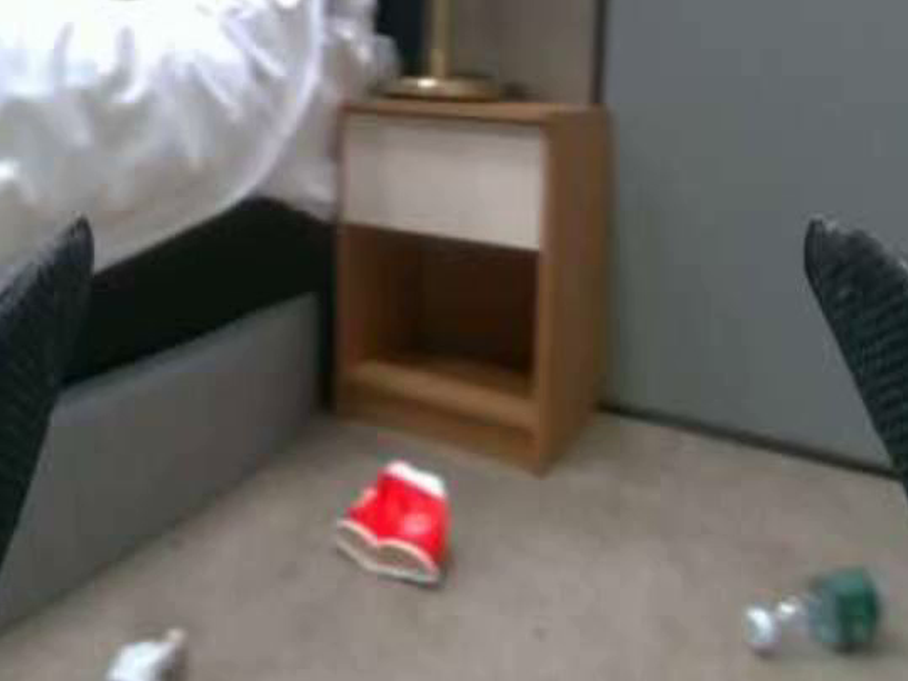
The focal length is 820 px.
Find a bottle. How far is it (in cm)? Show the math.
Pixel: (834, 614)
Edges: (744, 615), (879, 609)
Size in the image = √((879 - 744)² + (615 - 609)²) = 135 px
Actual size ≈ 14.5 cm
Depth = focal length × actual size / size in the image = 820 × 14.5 / 135 = 88.1 cm
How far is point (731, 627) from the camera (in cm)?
88.7
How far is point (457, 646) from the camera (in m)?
0.856
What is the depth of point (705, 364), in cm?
141.8
